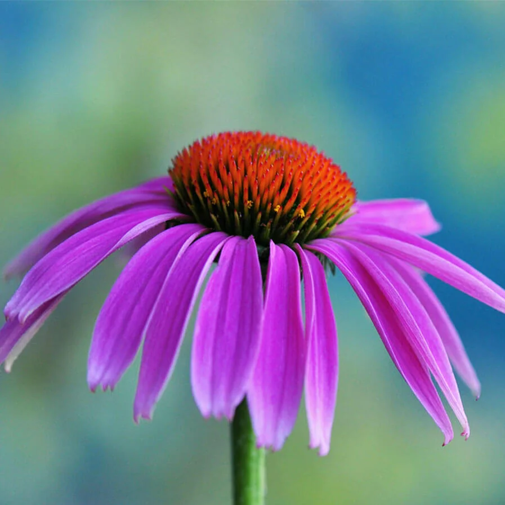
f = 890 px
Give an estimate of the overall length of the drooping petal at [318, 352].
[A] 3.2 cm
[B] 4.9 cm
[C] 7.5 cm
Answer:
A
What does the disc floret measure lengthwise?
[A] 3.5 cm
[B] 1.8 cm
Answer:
A
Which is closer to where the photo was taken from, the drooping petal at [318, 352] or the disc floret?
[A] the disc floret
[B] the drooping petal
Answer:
B
